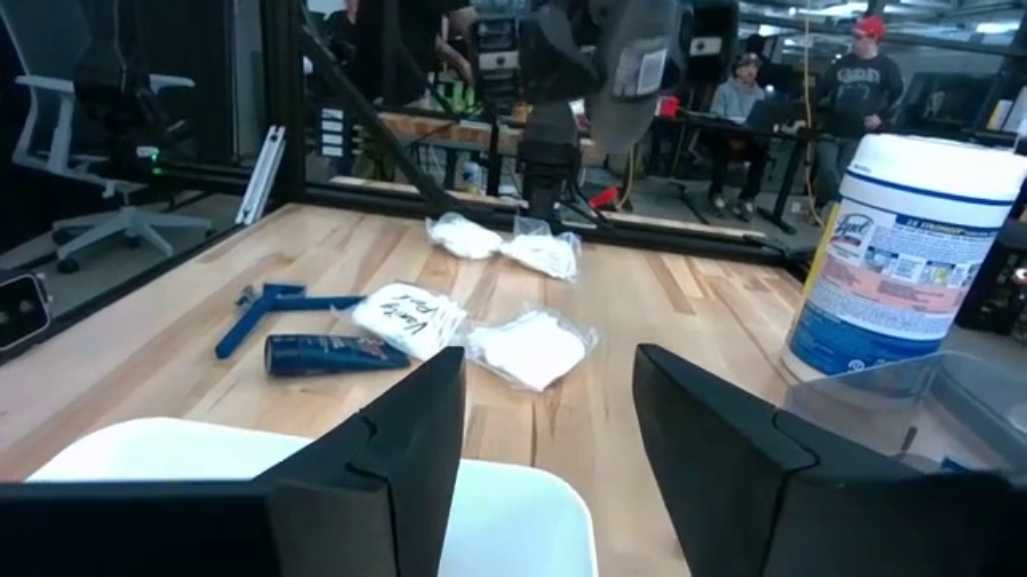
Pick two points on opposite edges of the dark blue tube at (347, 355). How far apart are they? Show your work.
Real size ~ 10.1 cm
Opposite edges: (265, 355), (406, 355)
Apparent size = 406 - 265 = 141 px
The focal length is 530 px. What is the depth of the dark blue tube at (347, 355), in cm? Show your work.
Depth = focal length * real size / apparent size = 530 * 10.1 / 141 = 38.0 cm
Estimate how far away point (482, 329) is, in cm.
44.8
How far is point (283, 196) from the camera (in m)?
0.744
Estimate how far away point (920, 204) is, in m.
0.370
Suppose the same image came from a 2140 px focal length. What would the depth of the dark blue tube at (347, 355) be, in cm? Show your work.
Depth = focal length * real size / apparent size = 2140 * 10.1 / 141 = 153.3 cm
